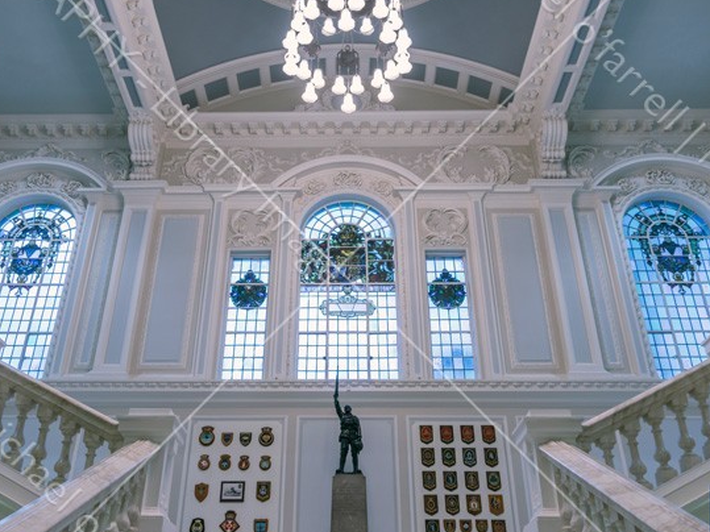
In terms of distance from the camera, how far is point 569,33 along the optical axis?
29.7 ft

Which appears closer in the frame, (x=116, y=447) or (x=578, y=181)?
(x=116, y=447)

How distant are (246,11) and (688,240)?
6722mm

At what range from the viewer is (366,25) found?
6698 mm

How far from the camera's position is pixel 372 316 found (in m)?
9.35

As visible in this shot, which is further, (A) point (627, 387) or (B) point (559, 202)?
(B) point (559, 202)

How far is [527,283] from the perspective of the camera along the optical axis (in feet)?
30.7

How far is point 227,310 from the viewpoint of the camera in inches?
368

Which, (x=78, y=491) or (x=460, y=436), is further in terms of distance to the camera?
(x=460, y=436)

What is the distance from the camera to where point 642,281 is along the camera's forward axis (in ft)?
31.4

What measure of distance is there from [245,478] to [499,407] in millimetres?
2920

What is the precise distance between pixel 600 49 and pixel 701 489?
6.45 meters

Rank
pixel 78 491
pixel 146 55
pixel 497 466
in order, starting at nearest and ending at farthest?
1. pixel 78 491
2. pixel 497 466
3. pixel 146 55

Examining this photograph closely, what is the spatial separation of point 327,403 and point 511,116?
5043 mm

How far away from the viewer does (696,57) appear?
9897 millimetres

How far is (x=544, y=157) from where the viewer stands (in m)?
10.2

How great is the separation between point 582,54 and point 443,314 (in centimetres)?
364

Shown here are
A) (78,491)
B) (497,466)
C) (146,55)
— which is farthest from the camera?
(146,55)

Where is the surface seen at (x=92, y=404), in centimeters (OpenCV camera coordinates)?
(-295, 156, 825)

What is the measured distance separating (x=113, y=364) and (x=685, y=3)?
26.9 ft

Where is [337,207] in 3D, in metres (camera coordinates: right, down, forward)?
(-0.24, -0.82, 10.39)

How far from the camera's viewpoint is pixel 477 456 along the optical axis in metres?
7.99

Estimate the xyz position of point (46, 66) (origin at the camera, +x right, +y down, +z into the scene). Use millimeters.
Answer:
(-4161, -2693, 9906)
